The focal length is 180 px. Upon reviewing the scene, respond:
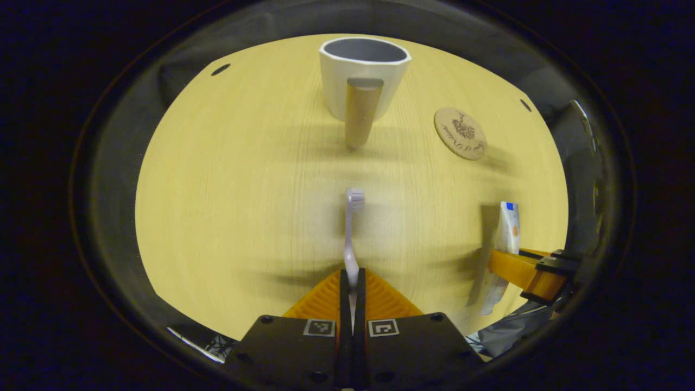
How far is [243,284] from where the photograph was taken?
0.151 m

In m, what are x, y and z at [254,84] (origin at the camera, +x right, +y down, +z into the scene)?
(-0.162, -0.220, 0.204)

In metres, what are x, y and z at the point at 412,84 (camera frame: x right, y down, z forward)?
(0.106, -0.209, 0.213)

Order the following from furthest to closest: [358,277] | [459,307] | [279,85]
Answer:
1. [279,85]
2. [459,307]
3. [358,277]

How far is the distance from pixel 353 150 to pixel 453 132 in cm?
14.5

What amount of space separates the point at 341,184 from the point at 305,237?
0.234ft

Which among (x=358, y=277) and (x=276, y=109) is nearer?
(x=358, y=277)

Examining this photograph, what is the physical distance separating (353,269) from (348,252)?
0.73 inches

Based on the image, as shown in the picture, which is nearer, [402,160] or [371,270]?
[371,270]

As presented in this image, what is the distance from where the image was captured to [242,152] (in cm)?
17.9

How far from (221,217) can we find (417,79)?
0.382 meters

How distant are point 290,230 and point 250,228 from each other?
48mm

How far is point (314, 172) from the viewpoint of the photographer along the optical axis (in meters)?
0.179

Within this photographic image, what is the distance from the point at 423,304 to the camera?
0.154 meters

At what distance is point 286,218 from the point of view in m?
0.168

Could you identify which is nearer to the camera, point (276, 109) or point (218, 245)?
point (218, 245)

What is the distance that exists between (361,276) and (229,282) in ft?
0.540

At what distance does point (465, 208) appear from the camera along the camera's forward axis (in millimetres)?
177

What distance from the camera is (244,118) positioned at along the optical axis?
0.189 m

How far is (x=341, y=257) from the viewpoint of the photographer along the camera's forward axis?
16.3cm

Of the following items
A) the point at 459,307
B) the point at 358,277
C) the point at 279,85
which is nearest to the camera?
the point at 358,277

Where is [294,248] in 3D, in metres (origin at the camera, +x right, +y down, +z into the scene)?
(-0.054, 0.059, 0.162)

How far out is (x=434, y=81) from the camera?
0.720 feet
